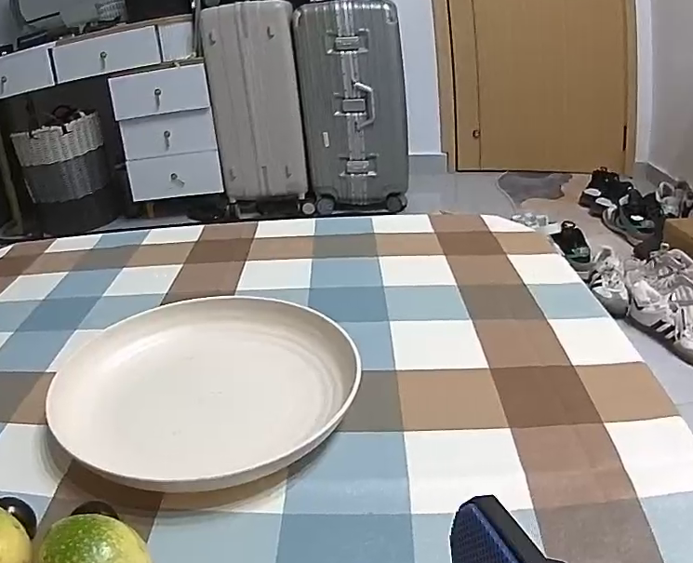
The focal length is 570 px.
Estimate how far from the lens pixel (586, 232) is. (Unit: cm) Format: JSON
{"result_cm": 178.6}

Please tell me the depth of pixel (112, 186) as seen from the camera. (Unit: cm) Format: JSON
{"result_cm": 204.7}

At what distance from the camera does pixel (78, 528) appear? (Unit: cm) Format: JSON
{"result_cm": 19.6}

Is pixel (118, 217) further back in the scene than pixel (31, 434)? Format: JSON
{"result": true}

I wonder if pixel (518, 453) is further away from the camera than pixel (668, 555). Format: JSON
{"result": true}

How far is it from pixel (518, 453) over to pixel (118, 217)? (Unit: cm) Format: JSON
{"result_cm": 202.8}

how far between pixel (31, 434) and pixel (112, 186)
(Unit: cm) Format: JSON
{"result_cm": 191.9}

